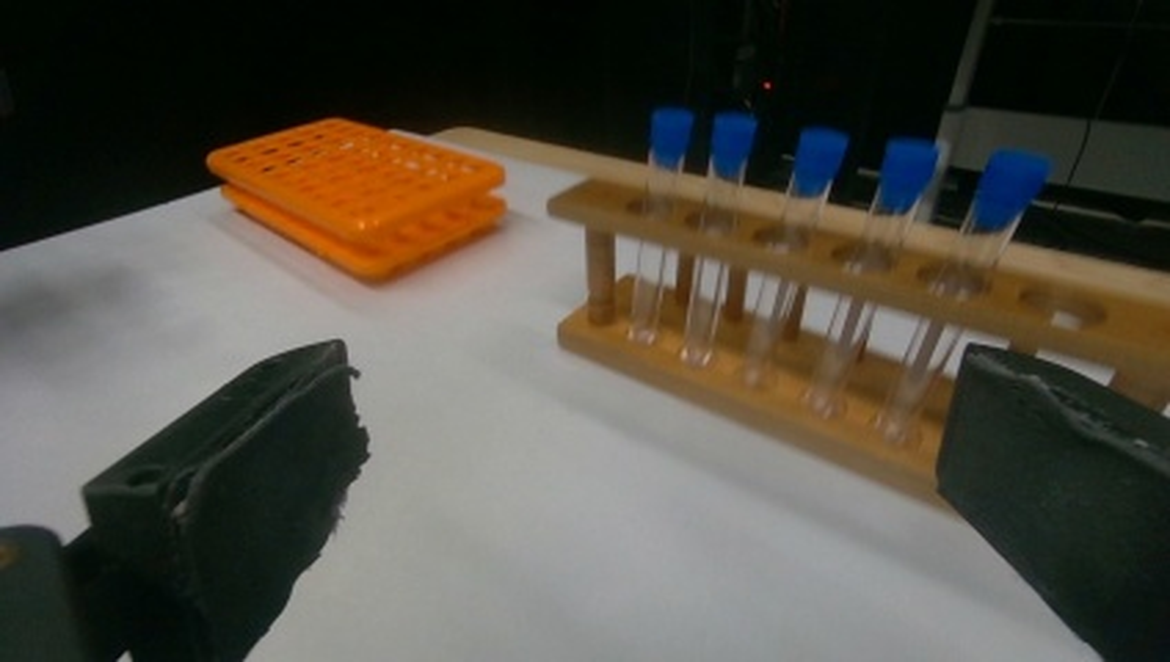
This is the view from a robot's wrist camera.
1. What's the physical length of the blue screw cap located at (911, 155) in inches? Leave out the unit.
0.9
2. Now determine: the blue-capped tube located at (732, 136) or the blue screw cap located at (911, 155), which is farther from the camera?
blue-capped tube
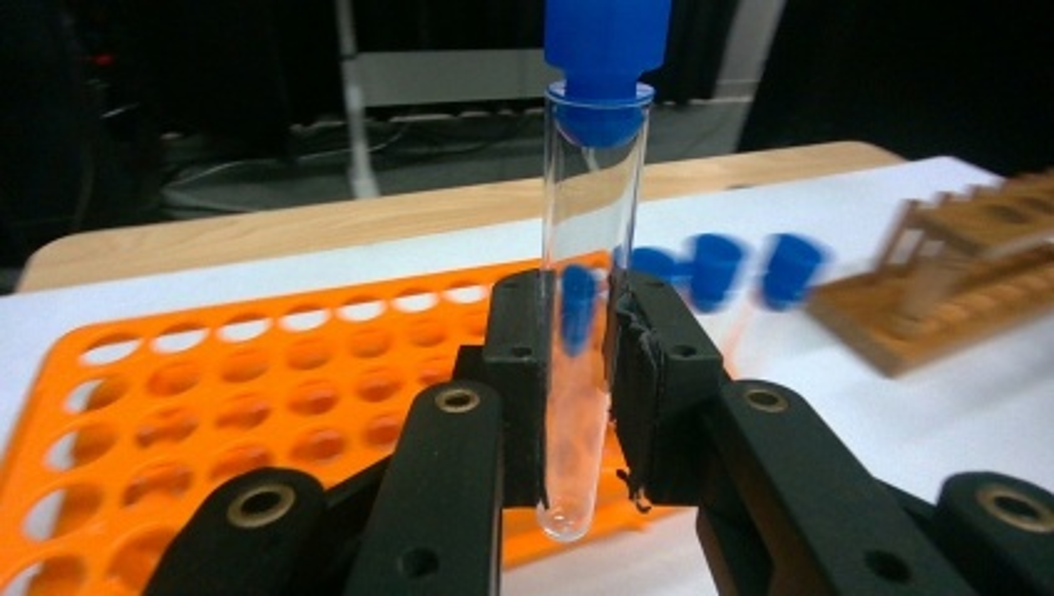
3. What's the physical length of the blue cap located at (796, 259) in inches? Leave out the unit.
0.8
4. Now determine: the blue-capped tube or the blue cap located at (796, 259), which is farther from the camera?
blue cap
